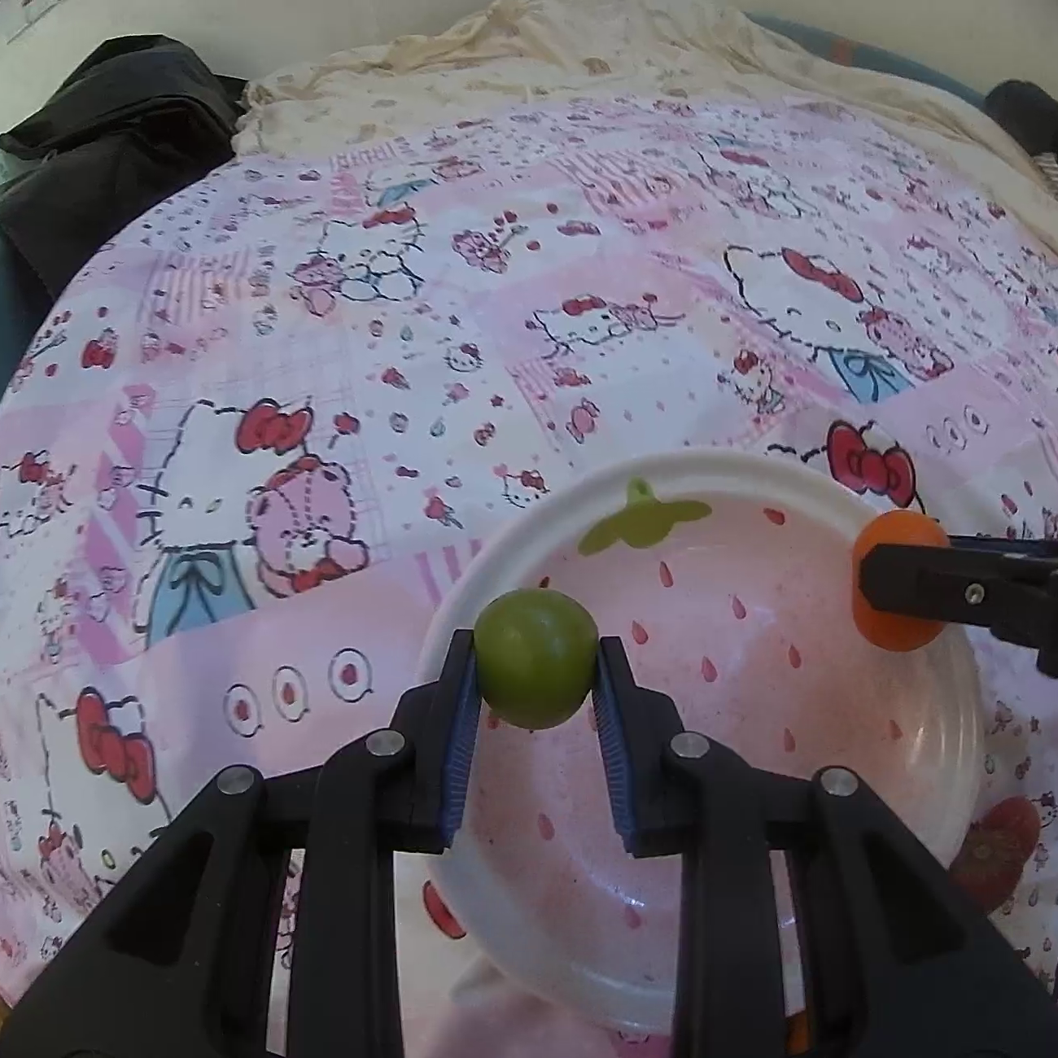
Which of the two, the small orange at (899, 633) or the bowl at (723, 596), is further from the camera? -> bowl
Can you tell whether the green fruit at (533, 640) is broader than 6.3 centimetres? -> No.
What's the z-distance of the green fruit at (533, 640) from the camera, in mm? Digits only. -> 103
